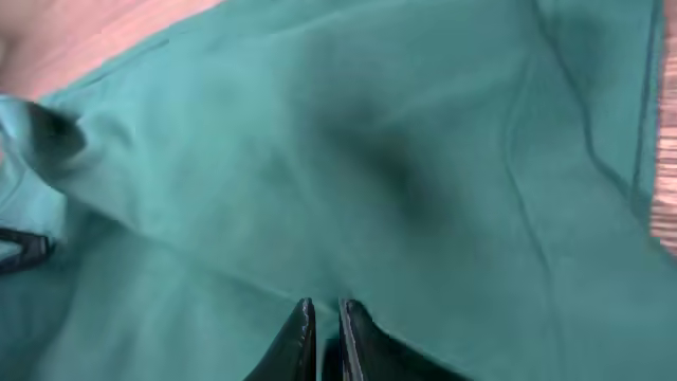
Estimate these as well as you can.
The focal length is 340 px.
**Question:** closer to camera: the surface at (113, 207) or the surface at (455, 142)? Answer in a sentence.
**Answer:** From the camera's viewpoint, the closer of the surface at (113, 207) and the surface at (455, 142) is the surface at (455, 142).

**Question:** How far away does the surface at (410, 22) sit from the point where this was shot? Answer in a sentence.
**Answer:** The distance between the lens and the surface at (410, 22) is 14.1 cm.

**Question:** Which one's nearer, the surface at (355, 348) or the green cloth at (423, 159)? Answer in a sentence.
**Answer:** Depth-wise, of the surface at (355, 348) and the green cloth at (423, 159), the nearer is the surface at (355, 348).

